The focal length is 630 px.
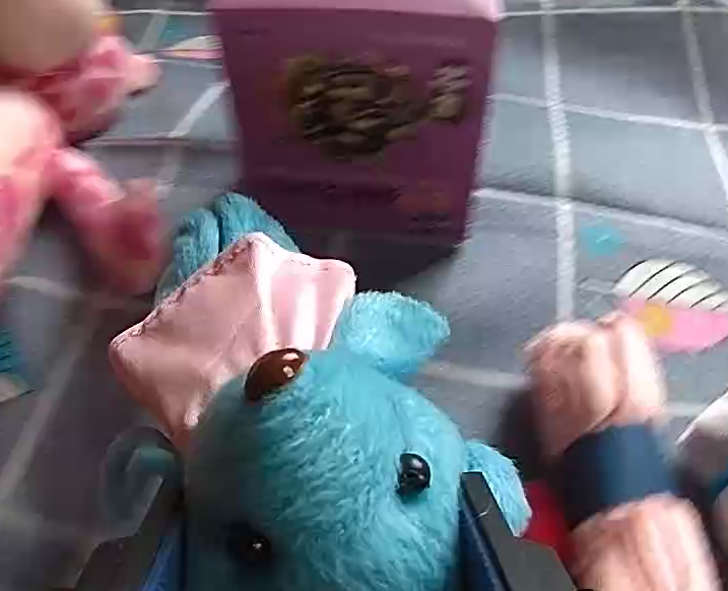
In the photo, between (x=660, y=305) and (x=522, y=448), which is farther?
(x=660, y=305)

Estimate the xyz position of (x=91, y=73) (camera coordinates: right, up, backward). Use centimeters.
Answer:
(-14.7, 12.4, -30.5)

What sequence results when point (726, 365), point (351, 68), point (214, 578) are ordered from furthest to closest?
point (726, 365) > point (351, 68) > point (214, 578)

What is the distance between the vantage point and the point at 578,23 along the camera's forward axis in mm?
402

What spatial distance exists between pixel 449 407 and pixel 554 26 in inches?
12.29

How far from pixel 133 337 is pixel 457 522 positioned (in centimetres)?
9.3

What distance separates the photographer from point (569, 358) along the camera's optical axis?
8.01 inches

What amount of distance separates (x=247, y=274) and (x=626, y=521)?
13.0 centimetres

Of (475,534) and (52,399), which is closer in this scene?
(475,534)

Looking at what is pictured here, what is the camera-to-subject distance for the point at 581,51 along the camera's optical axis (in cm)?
39.2

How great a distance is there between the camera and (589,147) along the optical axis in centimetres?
33.1

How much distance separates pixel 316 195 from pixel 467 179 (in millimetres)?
65

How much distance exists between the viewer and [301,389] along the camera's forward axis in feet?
0.32

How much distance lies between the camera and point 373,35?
201mm

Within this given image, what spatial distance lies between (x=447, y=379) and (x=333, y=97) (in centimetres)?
11.5

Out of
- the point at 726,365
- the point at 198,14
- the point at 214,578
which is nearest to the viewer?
the point at 214,578

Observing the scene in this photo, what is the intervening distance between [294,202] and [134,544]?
0.20 metres

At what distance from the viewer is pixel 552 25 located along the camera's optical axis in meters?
0.41

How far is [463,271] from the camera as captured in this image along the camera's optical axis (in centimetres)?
27.3

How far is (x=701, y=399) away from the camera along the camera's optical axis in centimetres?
23.2

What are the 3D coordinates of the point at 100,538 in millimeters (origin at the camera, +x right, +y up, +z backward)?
(-91, -84, -191)

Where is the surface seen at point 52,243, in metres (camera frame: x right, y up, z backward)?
(-0.152, 0.027, -0.279)

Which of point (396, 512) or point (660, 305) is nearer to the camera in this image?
point (396, 512)
